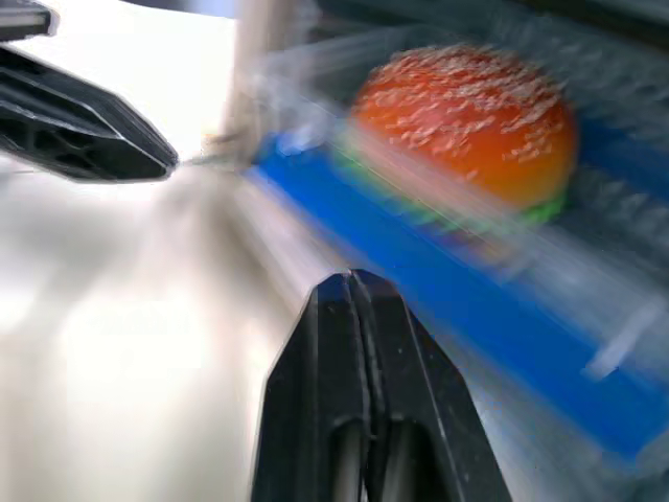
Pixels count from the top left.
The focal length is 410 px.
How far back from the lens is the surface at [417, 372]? About 2.4 inches from the camera.
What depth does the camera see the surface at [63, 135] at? Estimated at 5.0 inches.
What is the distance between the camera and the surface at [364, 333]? It's about 2.7 inches away.
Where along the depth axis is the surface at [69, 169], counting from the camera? Around 5.6 inches.
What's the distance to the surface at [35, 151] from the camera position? Its depth is about 5.1 inches.
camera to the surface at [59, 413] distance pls Maybe 5.6 inches.
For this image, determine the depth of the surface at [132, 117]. Roughly 5.5 inches.
